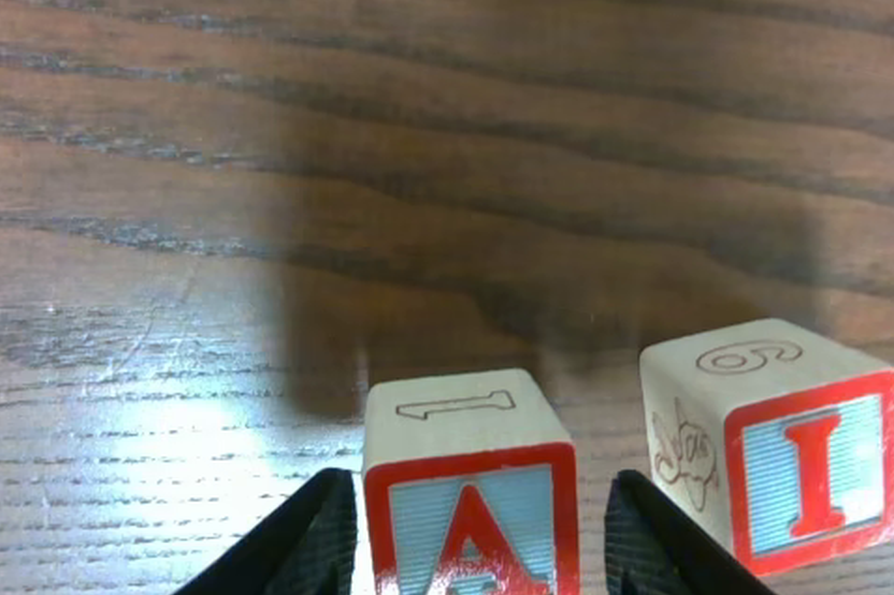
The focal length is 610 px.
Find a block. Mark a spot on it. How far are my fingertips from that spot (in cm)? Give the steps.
Where the fingertips would meet: pixel (469, 499), depth ≈ 9.5 cm
Block: pixel (773, 403), depth ≈ 8.8 cm
Ahead = object depth - fingertip depth = 8.8 - 9.5 = -0.7 cm
Right of the fingertips ≈ 4.4 cm
Down from the fingertips ≈ -1.6 cm
Distance = √(ahead² + right² + down²) = √((-0.7)² + 4.4² + (-1.6)²) = 4.7 cm
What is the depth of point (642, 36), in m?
0.104
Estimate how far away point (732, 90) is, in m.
0.109
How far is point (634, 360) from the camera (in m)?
0.116
